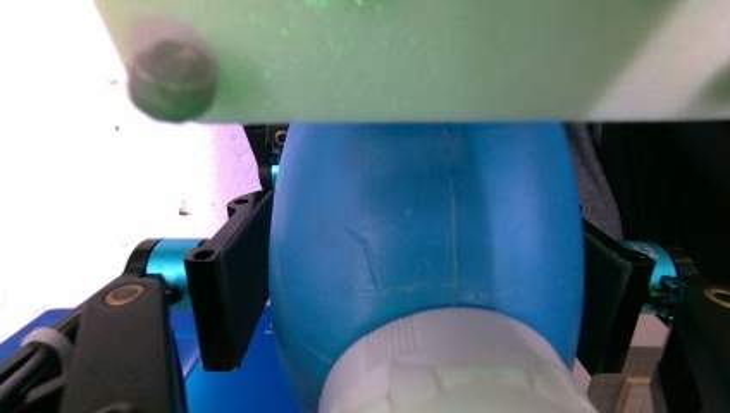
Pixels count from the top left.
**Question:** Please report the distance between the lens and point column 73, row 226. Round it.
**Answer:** About 29 centimeters

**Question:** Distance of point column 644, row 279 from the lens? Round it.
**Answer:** About 8 centimeters

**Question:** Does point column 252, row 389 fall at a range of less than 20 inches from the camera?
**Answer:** Yes

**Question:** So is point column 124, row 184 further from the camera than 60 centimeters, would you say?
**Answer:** No

